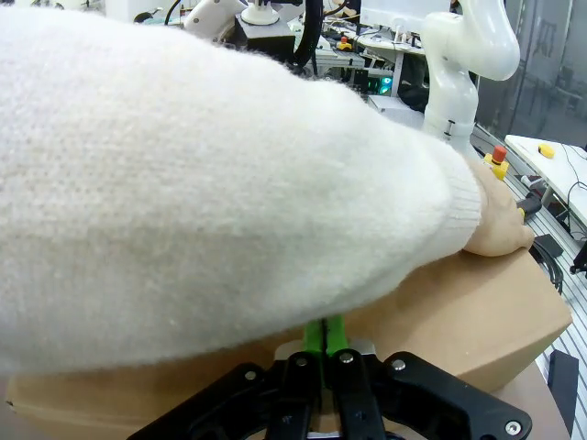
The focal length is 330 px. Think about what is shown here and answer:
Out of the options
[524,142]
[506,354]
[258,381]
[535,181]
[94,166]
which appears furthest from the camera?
[535,181]

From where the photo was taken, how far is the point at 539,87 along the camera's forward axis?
2281 millimetres

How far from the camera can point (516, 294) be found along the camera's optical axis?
0.189 m

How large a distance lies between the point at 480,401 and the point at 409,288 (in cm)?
11.9

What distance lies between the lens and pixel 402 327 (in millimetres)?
172

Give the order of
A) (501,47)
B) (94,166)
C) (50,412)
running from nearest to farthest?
(94,166)
(50,412)
(501,47)

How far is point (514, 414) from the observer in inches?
2.63

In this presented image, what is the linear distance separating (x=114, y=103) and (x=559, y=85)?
11.073 ft

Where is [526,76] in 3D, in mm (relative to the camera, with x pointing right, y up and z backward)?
(2197, 1529, -2381)

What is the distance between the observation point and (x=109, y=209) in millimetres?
65

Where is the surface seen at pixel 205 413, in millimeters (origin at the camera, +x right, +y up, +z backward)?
(-25, -48, -77)

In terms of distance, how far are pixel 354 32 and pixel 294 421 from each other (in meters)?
2.680

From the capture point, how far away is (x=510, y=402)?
22.6 cm

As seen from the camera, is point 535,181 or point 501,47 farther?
point 535,181

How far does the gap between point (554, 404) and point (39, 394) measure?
39.8 cm

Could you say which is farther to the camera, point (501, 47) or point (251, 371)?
point (501, 47)

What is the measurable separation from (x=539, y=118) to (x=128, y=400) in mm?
3425

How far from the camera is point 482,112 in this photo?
304.7 cm

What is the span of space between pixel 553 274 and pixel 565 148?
70.5 centimetres

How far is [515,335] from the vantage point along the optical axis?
6.55 inches

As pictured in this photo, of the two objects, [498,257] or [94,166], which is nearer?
[94,166]

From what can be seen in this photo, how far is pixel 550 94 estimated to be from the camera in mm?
2186

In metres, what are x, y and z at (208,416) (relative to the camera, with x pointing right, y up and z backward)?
(-0.024, -0.049, -0.078)
